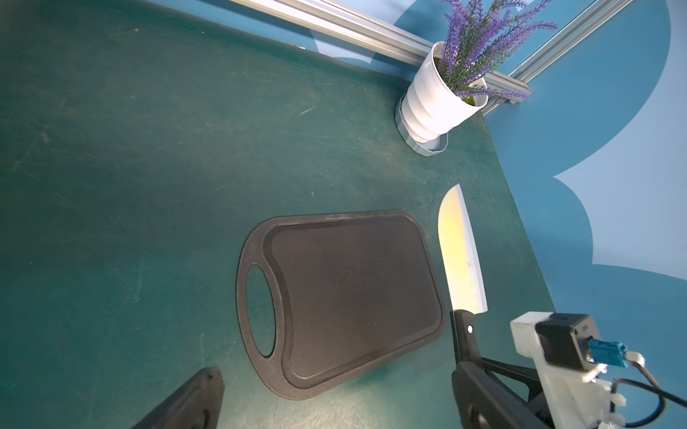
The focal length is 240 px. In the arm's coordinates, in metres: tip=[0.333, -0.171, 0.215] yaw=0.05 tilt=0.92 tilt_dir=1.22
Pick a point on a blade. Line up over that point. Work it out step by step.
Blade: pixel (456, 240)
Where the gripper would land: (255, 337)
Gap right in the picture ≈ 0.199 m
Gap up in the picture ≈ 0.097 m
Picture right, in the arm's axes = (cos(yaw), sin(yaw)) = (cos(0.05), sin(0.05)) = (0.999, 0.050)
Picture up, in the arm's axes = (-sin(yaw), cos(yaw)) = (-0.050, 0.999)
Move = gap right · picture right + gap up · picture up = 0.199 · (0.999, 0.050) + 0.097 · (-0.050, 0.999) = (0.194, 0.107) m
Goal = tip + move = (0.333, -0.171) + (0.194, 0.107) = (0.527, -0.064) m
Distance to move = √(0.194² + 0.107²) = 0.222 m
Lined up before moving (within 0.02 m)? 0.222 ≥ 0.02, so no
